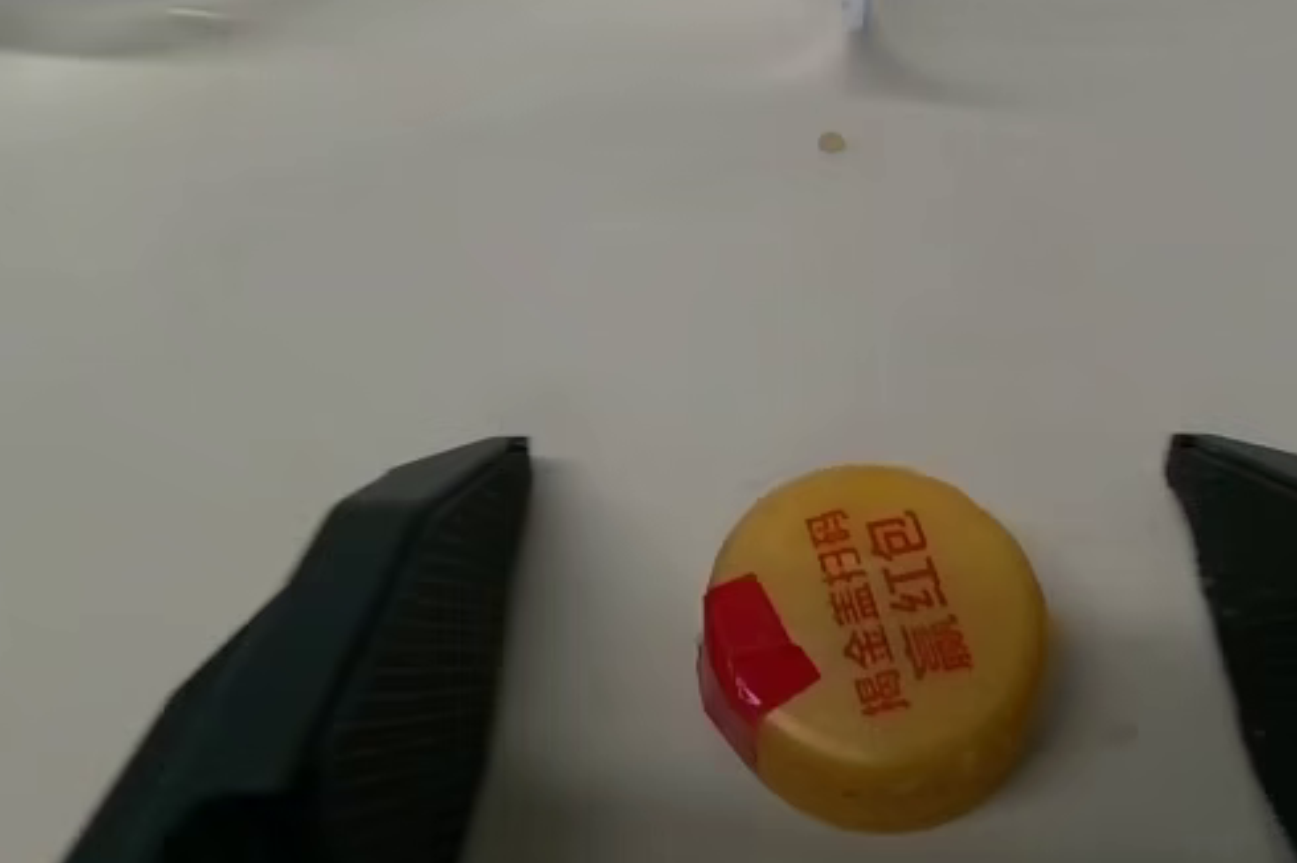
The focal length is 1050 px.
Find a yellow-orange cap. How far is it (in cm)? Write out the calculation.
Pixel: (880, 644)
Edge pixels: (856, 828), (889, 467)
Size in pixels = sqrt((889 - 856)**2 + (828 - 467)**2) = 363 px
Actual size ~ 3.1 cm
Distance from the camera = focal length * actual size / size in pixels = 1050 * 3.1 / 363 = 9.0 cm
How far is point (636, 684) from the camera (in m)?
0.097
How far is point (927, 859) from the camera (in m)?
0.088
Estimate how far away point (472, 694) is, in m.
0.083
